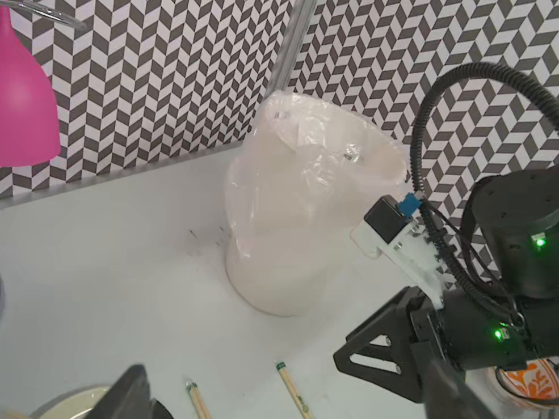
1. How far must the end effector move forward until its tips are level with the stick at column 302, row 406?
21.8 centimetres
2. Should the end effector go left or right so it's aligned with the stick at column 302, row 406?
Right
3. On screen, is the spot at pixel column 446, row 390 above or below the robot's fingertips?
Below
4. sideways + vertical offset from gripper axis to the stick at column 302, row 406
3.7 centimetres right, 36.1 centimetres down
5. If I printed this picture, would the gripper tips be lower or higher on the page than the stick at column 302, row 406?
Higher
